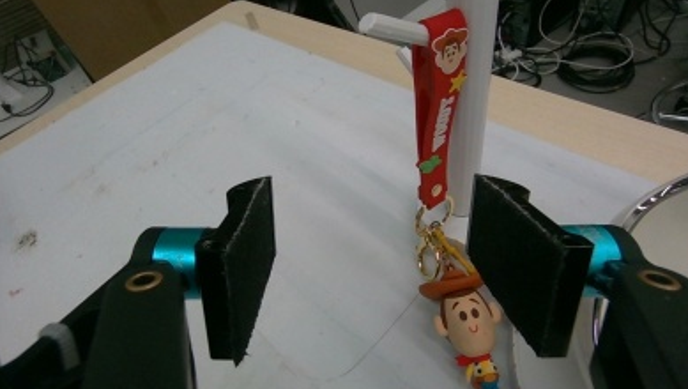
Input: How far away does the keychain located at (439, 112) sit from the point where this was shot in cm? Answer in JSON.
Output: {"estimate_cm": 17.4}
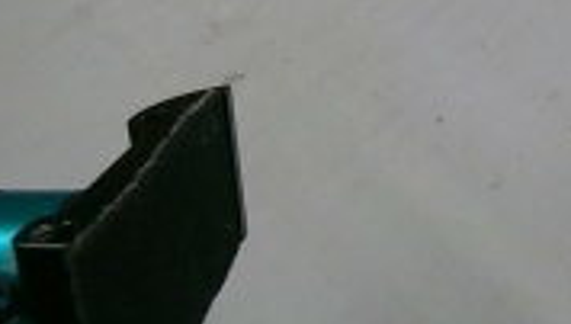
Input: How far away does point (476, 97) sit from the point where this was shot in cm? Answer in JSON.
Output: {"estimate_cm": 22.0}
